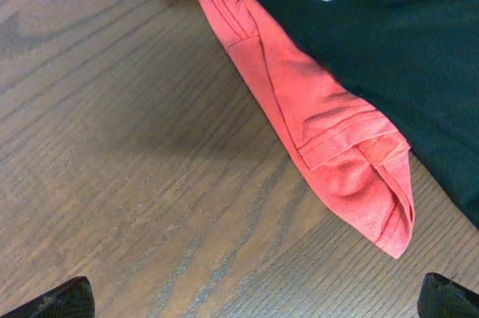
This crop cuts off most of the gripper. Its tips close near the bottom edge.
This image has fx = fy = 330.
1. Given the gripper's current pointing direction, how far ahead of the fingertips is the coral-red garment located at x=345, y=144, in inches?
5.2 inches
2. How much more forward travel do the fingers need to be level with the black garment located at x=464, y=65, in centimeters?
16.9 centimeters
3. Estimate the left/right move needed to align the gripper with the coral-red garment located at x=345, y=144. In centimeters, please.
right 5.8 centimeters
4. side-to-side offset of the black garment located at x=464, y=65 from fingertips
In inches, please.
right 5.7 inches
